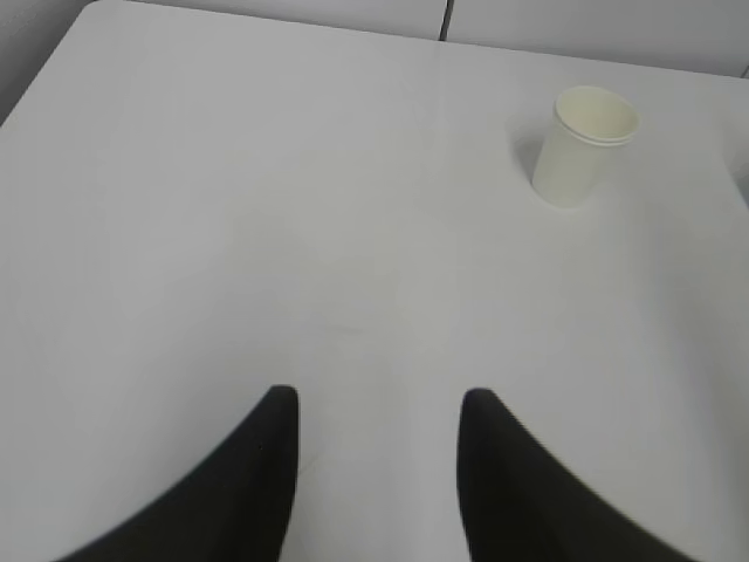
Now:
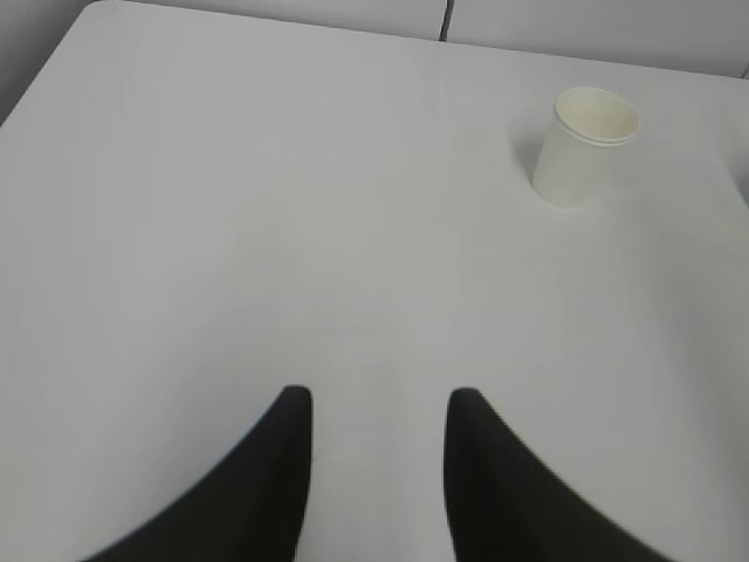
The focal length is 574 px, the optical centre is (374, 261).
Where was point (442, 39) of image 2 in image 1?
[442, 38]
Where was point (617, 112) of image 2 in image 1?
[617, 113]
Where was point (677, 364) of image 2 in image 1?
[677, 364]
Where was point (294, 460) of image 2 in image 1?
on the gripper
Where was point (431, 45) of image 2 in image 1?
[431, 44]
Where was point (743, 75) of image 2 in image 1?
[743, 75]
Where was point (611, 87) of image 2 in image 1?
[611, 87]
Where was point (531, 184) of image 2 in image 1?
[532, 184]
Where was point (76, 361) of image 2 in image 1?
[77, 361]
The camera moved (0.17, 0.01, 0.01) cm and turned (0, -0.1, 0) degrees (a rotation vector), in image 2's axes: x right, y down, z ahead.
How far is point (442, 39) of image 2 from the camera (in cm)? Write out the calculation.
Same point in image 1: (442, 38)
Lens distortion: small
Without the rotation = (442, 38) rotated by (0, 0.1, 0) degrees = (443, 38)
Parallax in x = 443 − 442 = 1 px, too small to triangulate
Estimated depth ≈ 72.5 cm
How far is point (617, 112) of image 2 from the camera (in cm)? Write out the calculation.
Same point in image 1: (617, 113)
Lens distortion: small
Without the rotation = (617, 113) rotated by (0, 0.1, 0) degrees = (618, 113)
Parallax in x = 618 − 617 = 1 px, too small to triangulate
Estimated depth ≈ 50.5 cm
